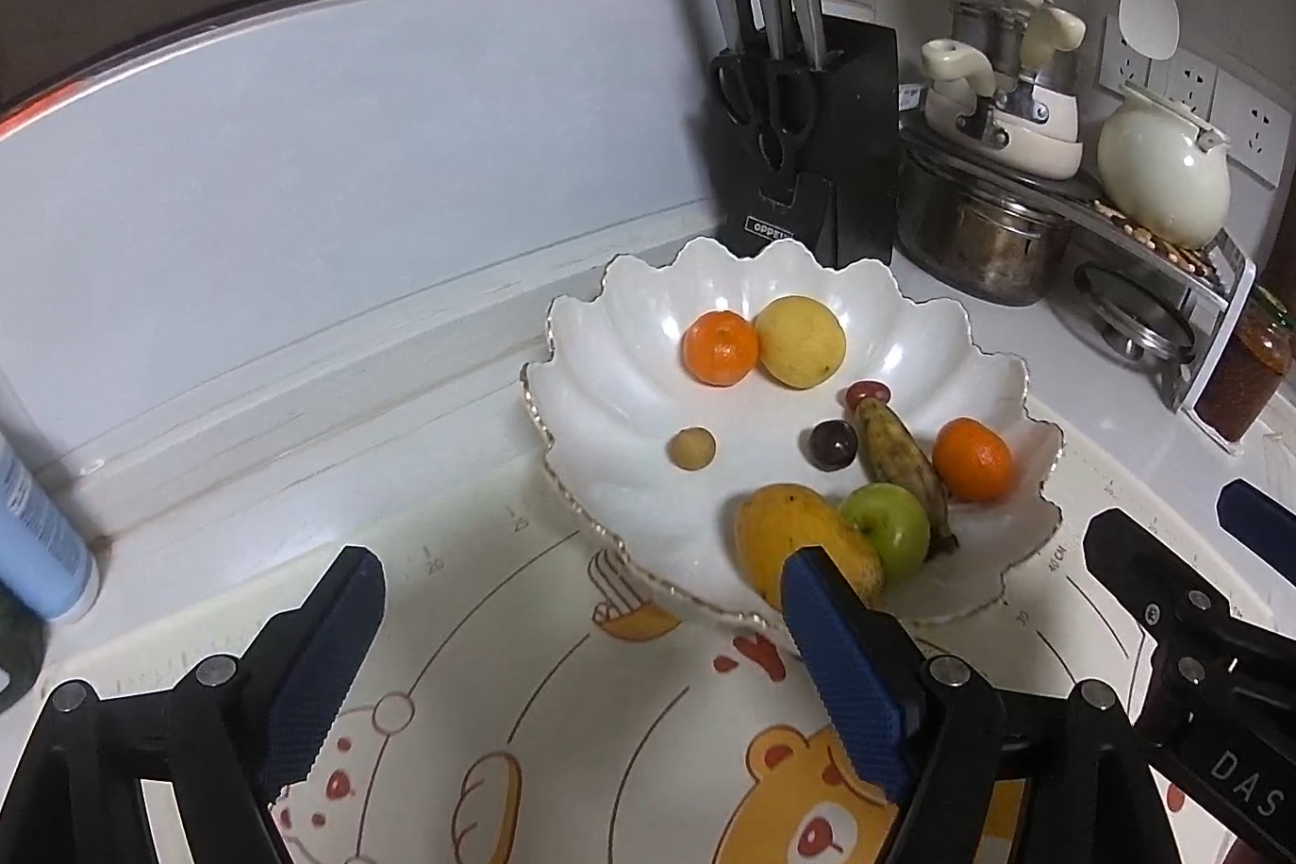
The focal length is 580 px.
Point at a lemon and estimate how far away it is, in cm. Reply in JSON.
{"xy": [801, 338], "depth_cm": 32.6}
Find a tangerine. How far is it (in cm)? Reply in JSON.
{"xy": [722, 346], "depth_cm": 33.9}
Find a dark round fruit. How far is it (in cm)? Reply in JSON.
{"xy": [832, 440], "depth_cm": 29.6}
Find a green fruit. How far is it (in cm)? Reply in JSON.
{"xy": [889, 516], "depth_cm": 22.2}
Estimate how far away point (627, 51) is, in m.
0.344
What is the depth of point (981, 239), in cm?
43.0
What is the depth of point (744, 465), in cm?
31.2
